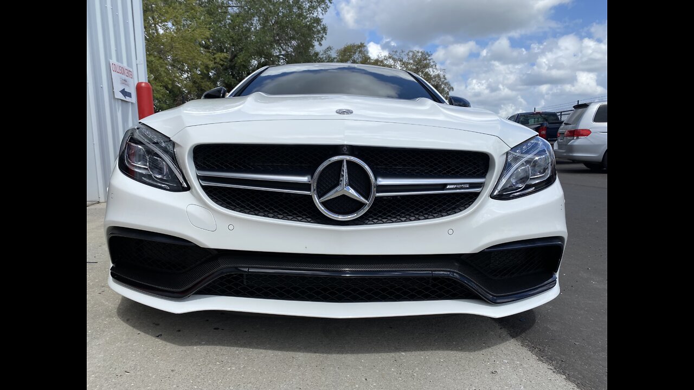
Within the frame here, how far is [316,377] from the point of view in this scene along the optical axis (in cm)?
161

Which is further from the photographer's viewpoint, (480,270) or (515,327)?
(515,327)

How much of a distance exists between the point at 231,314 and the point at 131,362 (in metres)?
0.47

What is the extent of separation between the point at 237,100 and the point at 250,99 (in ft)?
0.51

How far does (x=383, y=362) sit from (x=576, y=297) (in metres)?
1.50

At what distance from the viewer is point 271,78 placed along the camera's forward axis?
3174 millimetres

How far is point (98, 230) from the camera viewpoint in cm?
395

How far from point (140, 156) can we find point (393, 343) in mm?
1367

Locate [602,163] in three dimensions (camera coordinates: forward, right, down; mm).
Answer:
(9883, 6036, -749)

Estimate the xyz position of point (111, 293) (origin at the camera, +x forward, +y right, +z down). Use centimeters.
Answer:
(240, -135, 57)

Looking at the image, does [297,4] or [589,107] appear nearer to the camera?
[589,107]

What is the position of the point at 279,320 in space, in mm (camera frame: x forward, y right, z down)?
(2057, -332, 617)

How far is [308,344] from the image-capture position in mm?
1832

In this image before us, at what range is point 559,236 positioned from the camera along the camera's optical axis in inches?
72.4

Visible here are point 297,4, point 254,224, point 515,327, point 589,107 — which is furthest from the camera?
point 297,4

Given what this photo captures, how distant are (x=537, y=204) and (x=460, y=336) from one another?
0.71m

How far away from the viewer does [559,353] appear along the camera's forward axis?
1.87 metres

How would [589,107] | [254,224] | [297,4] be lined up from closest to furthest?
[254,224] → [589,107] → [297,4]

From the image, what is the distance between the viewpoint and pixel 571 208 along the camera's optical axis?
18.3 ft

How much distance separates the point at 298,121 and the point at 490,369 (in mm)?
1285

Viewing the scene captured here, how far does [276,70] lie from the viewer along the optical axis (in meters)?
3.42

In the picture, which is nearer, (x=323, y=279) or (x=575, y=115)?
(x=323, y=279)

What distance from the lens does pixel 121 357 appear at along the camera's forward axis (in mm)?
1730
